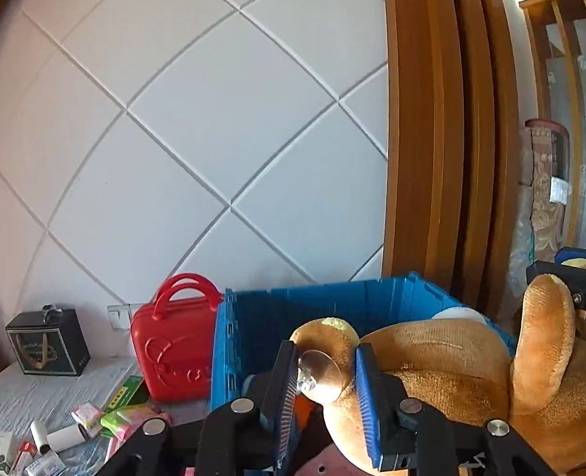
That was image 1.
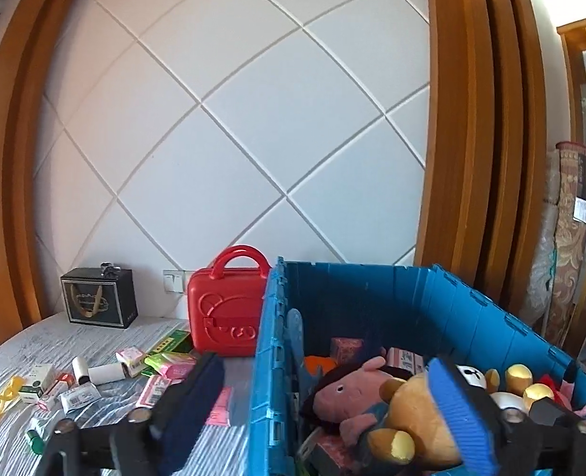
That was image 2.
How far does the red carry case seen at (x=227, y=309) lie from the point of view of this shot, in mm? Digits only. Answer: 711
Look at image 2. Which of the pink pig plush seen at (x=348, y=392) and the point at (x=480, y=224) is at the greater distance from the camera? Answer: point at (x=480, y=224)
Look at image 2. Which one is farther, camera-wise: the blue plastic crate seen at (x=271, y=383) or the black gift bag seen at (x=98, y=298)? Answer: black gift bag
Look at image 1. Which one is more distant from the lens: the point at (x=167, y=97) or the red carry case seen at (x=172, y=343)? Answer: point at (x=167, y=97)
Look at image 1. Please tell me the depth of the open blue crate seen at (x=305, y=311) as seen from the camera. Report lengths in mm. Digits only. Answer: 568
